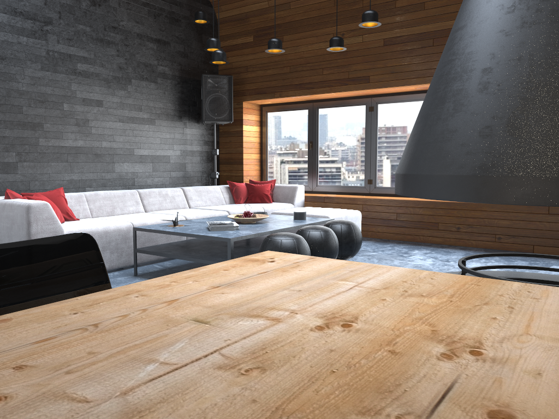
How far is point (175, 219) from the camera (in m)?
4.238
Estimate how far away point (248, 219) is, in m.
4.561
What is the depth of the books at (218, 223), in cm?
410.3
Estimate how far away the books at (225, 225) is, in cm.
414.2
